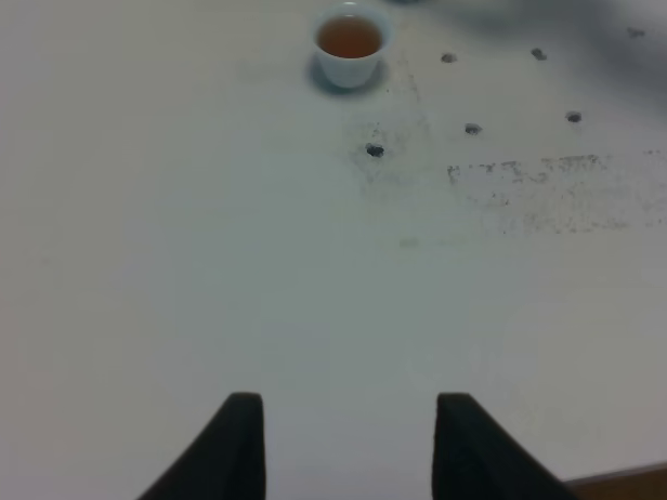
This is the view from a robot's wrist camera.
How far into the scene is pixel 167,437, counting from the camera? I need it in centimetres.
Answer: Roughly 31.8 cm from the viewpoint.
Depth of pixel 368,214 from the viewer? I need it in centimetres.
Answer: About 39.2 cm from the camera.
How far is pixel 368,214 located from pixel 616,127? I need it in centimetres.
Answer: Around 17.7 cm, point to point.
